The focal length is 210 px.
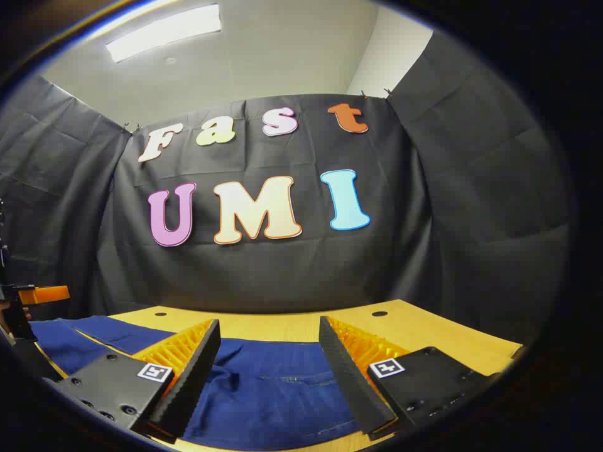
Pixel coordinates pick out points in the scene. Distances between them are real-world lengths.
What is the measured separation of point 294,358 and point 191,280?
0.771 meters

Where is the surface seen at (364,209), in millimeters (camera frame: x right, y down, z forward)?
(301, -86, 931)

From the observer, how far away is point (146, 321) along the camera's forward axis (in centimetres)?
51.7

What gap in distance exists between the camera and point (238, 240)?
0.907m

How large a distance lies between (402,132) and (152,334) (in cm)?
159.6

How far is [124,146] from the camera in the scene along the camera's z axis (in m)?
1.042

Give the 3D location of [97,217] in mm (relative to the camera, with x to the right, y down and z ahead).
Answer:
(-1390, -84, 863)

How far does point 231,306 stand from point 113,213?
1107mm

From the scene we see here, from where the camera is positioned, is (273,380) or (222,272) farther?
(222,272)

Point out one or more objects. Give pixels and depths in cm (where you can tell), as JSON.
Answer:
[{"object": "black cloth wall", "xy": [269, 270], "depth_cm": 87.8}, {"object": "ceiling light", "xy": [165, 32]}, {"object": "pale ceiling", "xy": [269, 69]}]

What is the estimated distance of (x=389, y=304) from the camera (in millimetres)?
654

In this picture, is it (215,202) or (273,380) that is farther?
(215,202)

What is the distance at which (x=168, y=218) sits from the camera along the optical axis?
0.934 meters

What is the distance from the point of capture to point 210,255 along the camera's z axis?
2.928ft

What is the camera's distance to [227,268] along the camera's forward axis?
0.881 m

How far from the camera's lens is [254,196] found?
0.949 m

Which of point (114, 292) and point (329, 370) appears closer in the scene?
point (329, 370)

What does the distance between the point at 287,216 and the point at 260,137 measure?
1.826 feet
